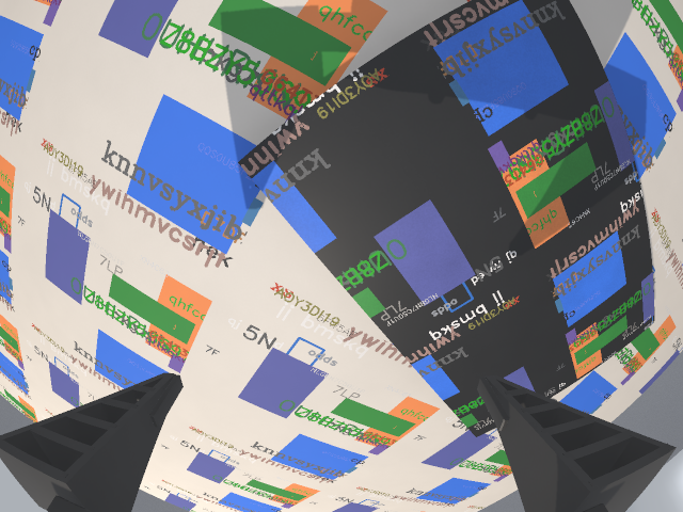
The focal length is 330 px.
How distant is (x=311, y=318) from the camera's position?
0.161 metres

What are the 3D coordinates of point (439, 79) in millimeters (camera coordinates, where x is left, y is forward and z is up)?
(-34, 101, 61)

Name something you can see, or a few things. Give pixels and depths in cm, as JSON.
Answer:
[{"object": "book", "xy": [476, 201], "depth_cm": 12.0}]

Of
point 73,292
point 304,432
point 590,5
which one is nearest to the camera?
point 590,5

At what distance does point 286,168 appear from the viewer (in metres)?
0.116

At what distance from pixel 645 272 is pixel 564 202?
0.085 meters

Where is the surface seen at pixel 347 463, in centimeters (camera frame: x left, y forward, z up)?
(-0.5, 22.4, -16.2)

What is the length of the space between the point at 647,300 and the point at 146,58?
294 mm

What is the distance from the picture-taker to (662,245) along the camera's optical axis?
139 millimetres

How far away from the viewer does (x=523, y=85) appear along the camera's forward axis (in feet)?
0.325

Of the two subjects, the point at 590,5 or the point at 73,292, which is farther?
the point at 73,292

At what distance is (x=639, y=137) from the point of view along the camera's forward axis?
11.4 centimetres

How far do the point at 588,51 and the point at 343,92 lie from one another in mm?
104

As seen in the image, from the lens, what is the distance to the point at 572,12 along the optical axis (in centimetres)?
8.3

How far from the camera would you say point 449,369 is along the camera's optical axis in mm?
158

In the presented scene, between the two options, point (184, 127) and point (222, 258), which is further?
point (222, 258)

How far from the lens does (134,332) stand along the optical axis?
17.1cm

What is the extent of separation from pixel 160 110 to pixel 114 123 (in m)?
0.027
